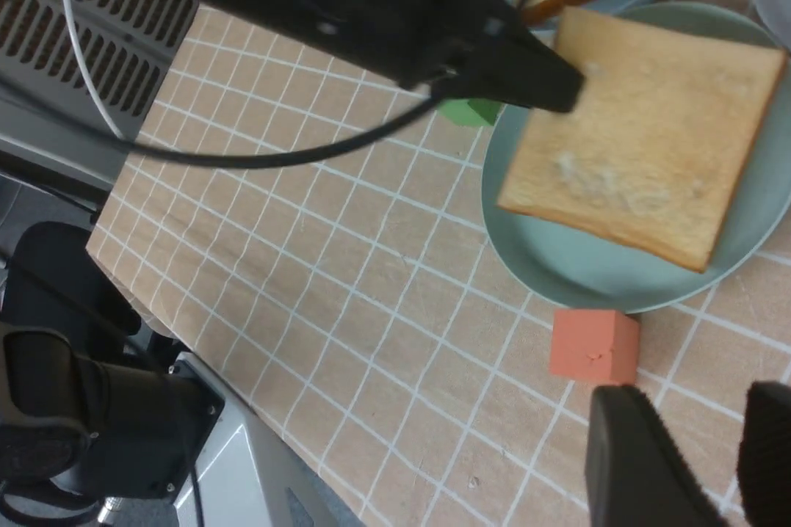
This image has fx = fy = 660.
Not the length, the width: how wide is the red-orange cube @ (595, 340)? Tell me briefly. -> In reality, the red-orange cube @ (595, 340) is 4.6 cm wide.
